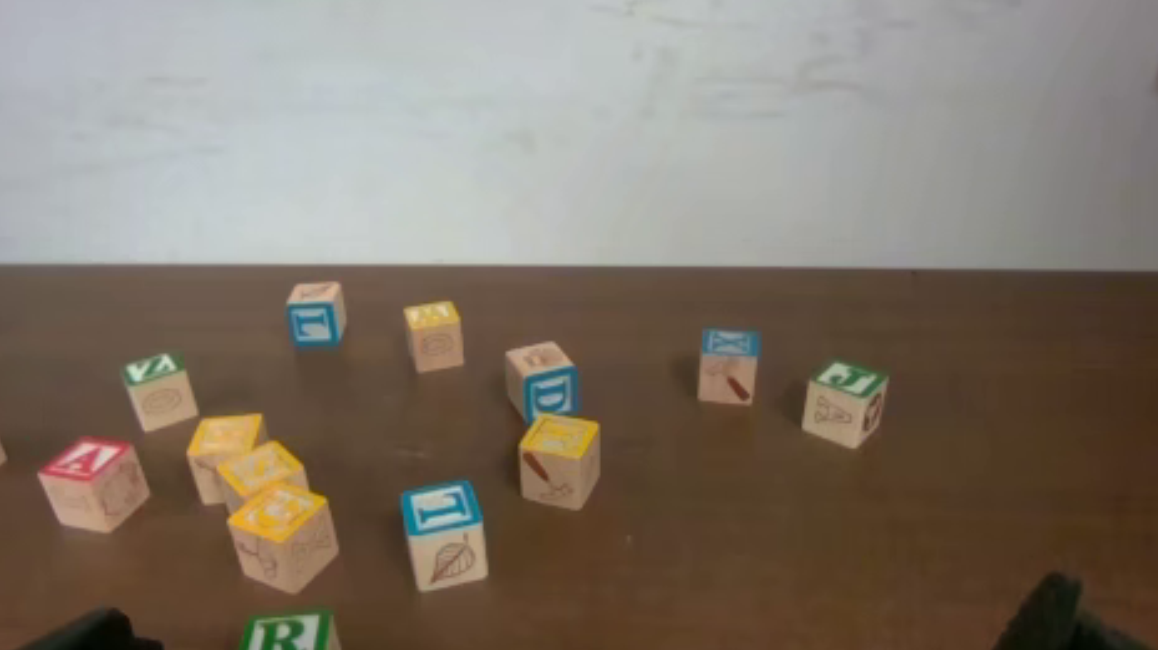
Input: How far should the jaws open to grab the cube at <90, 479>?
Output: roughly 4.5 centimetres
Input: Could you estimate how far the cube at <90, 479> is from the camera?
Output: It's 36.7 centimetres away.
